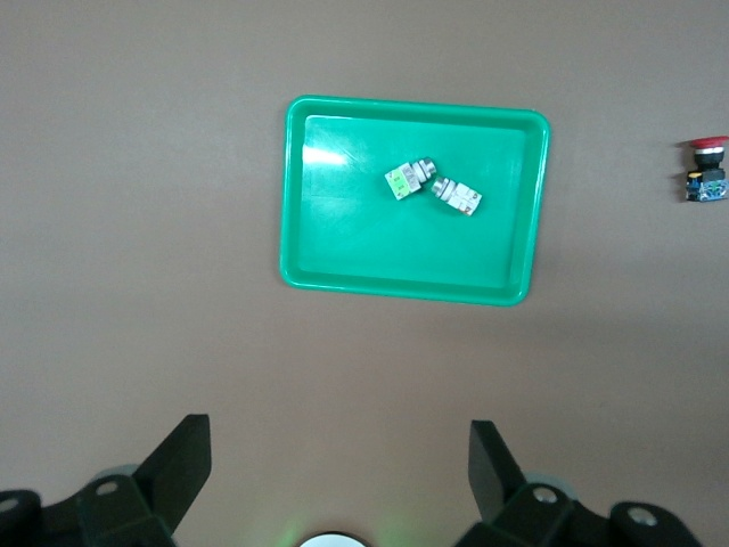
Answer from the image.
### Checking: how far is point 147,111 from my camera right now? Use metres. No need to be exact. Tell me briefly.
The camera sees point 147,111 at a depth of 0.60 metres.

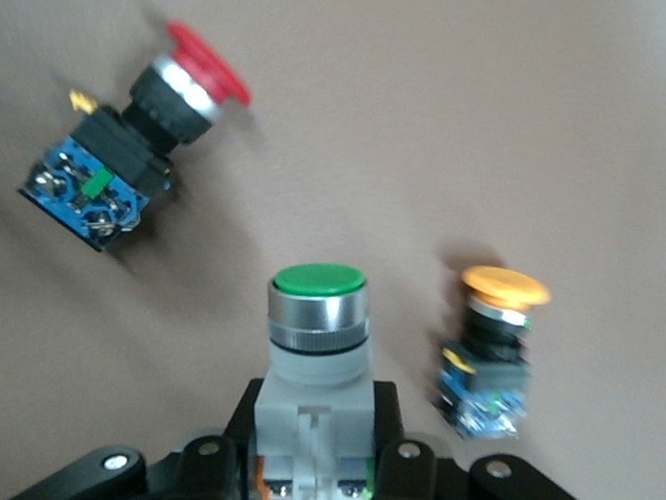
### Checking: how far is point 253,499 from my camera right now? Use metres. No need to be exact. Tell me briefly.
The camera sees point 253,499 at a depth of 0.13 metres.

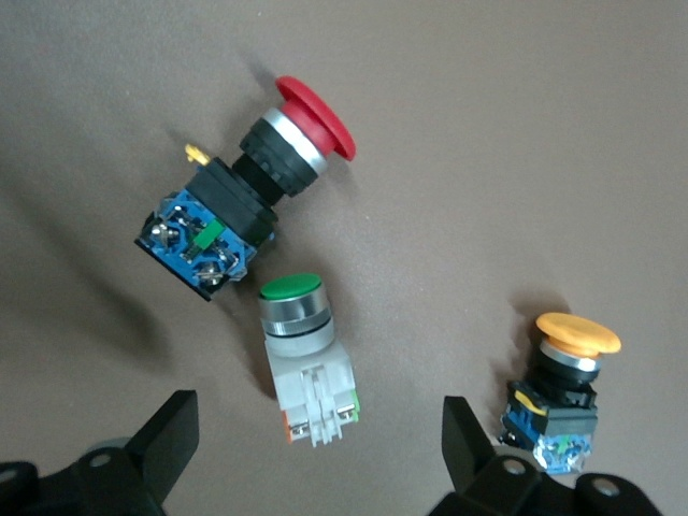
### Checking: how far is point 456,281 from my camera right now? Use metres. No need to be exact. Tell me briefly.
The camera sees point 456,281 at a depth of 0.20 metres.

